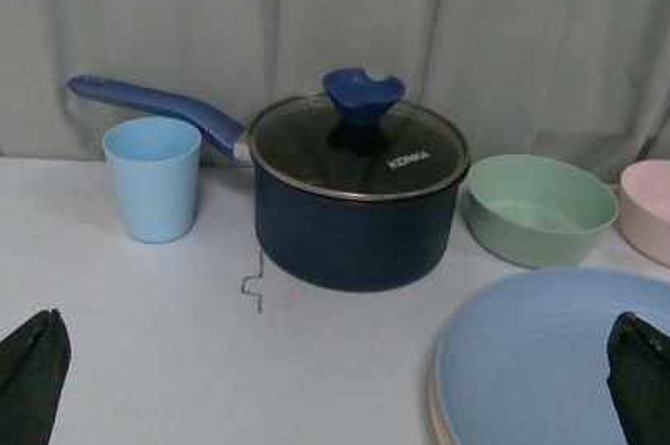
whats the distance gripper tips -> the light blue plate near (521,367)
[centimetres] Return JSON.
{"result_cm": 36.9}

